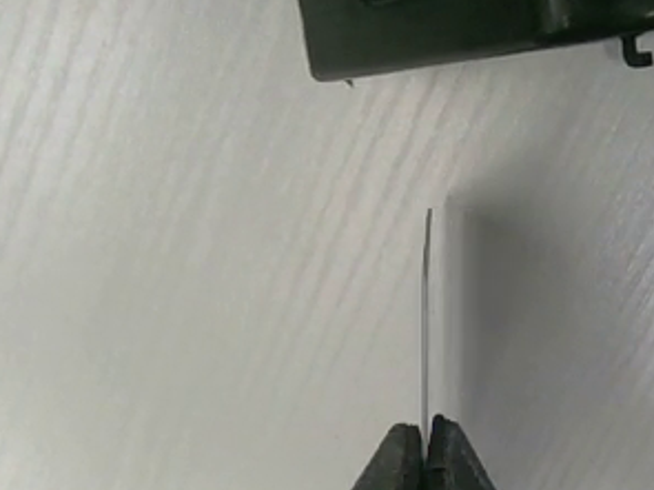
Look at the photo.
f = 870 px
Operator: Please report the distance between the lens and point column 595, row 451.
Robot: 177 mm.
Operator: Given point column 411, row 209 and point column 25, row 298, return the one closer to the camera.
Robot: Point column 411, row 209.
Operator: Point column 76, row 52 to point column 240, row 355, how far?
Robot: 71 mm.
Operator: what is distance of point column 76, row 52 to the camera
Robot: 189 mm.
